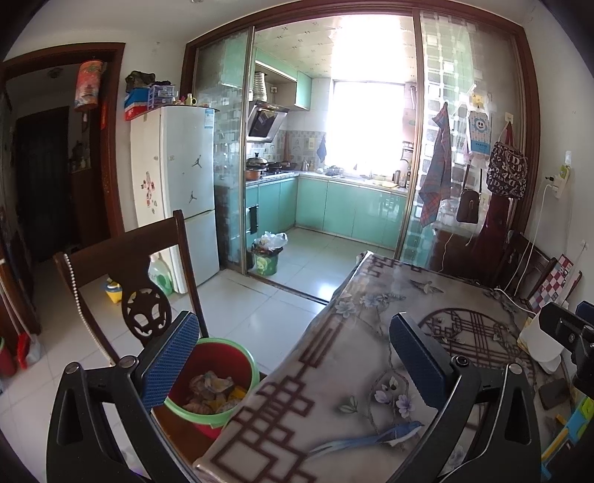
Ranking the table near 334,371 and the dark wooden chair near 141,282 by distance from the camera, which comes out farther? Answer in JSON. Answer: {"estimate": "dark wooden chair"}
How much distance lies between the table near 334,371 and the spot at pixel 241,164, point to point (m)? Round it. Answer in JSON. Answer: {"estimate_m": 1.6}
What is the depth value of the white fridge near 178,193 (m)? Round it. Answer in JSON. Answer: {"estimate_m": 1.4}
Depth to the spot at pixel 393,378, please. I need it in m. Round it. Answer in JSON. Answer: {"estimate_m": 0.4}
